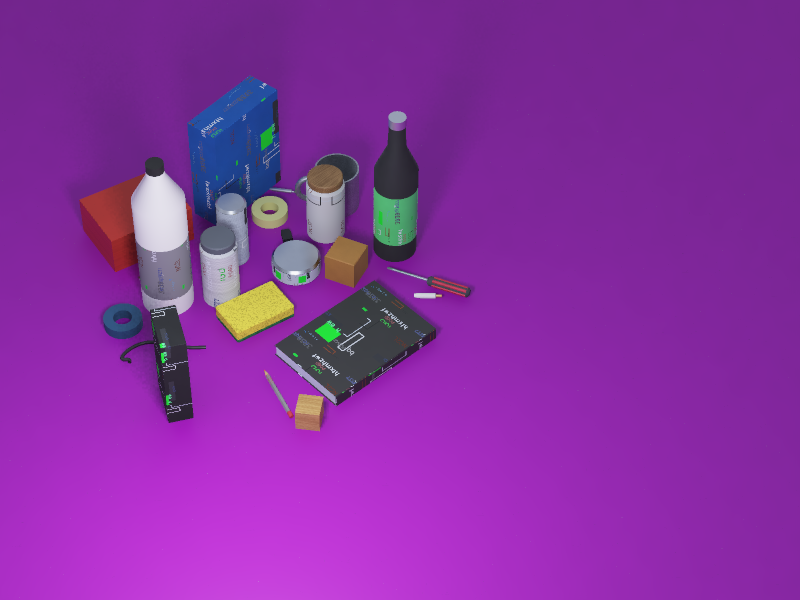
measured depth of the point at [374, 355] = 3.1 meters.
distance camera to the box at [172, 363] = 2.9 meters.
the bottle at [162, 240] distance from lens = 3.0 meters.
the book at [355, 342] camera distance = 3.1 meters.
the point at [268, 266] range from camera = 3.3 meters.
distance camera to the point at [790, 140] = 3.5 meters.
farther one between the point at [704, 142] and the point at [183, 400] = The point at [704, 142].
